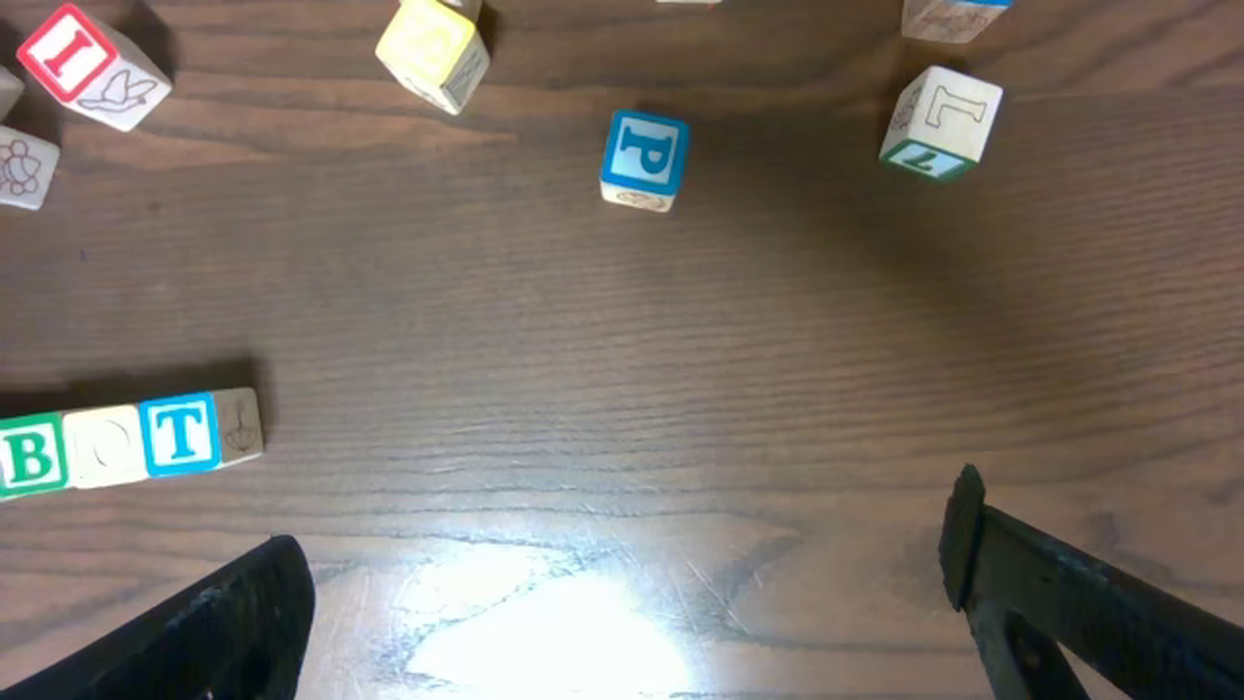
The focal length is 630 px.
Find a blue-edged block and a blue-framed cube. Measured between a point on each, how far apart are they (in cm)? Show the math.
Blue-edged block: at (179, 419), depth ≈ 24.3 cm
Blue-framed cube: at (650, 139), depth ≈ 24.4 cm
Gap across the image ≈ 21.2 cm
Depth gap = 24.4 - 24.3 = 0.1 cm
Straight-line distance = √(gap across the image² + depth gap²) = √(21.2² + 0.1²) = 21.2 cm
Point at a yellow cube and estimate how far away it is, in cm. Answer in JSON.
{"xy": [430, 49], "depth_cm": 24.5}
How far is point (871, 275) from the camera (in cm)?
27.4
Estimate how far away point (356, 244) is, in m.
0.275
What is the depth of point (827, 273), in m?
0.274
